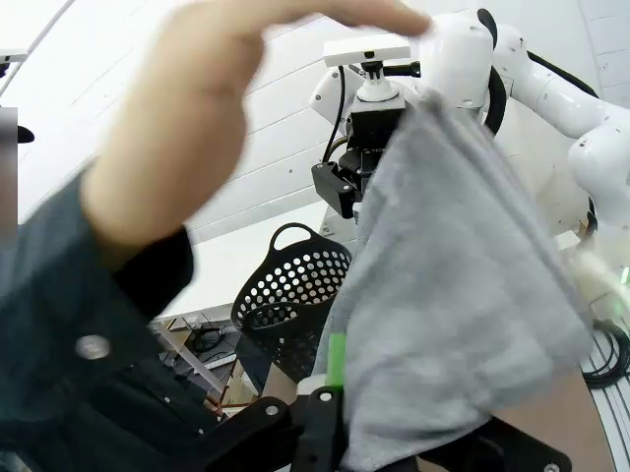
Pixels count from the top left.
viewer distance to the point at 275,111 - 167 centimeters.
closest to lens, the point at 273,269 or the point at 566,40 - The point at 273,269.
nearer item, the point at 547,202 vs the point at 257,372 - The point at 257,372.
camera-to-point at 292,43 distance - 151 centimeters.
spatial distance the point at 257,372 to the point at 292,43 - 145 centimeters.
